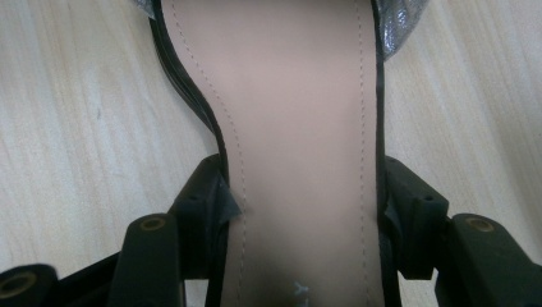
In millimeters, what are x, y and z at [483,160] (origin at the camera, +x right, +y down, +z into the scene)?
(83, 3, 107)

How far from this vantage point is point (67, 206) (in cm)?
11.3

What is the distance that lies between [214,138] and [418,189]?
0.069 metres

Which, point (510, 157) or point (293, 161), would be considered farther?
point (510, 157)

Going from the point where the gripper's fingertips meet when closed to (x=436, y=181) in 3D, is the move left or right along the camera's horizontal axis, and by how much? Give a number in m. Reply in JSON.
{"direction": "right", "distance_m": 0.056}

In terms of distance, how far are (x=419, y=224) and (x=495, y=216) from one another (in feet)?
0.213

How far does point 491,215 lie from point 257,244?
0.309ft

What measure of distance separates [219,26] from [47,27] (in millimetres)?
86

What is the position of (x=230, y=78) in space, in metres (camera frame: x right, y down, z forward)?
(-0.012, -0.022, 0.082)

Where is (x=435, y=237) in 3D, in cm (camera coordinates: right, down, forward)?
(4.1, 2.1, 6.8)

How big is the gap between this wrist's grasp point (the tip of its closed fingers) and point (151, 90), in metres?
0.066

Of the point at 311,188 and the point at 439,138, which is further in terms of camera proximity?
the point at 439,138

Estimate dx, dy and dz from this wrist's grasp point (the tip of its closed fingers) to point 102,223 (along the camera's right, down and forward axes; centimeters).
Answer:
(-7.7, 2.2, 0.0)

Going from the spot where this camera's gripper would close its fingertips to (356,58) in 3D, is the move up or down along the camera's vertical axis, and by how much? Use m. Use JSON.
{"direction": "up", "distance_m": 0.035}

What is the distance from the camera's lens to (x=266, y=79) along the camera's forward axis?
0.271ft

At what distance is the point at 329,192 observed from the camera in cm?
7.9

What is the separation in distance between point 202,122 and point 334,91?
0.052 meters

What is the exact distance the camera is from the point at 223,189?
7.8 cm

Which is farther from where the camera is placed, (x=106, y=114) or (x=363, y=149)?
(x=106, y=114)

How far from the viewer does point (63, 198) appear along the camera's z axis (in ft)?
0.373

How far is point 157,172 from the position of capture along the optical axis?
11.2 centimetres

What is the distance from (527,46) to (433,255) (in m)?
0.097

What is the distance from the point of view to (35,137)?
115mm

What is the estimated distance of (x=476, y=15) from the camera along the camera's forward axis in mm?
108

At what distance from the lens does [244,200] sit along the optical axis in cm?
7.8
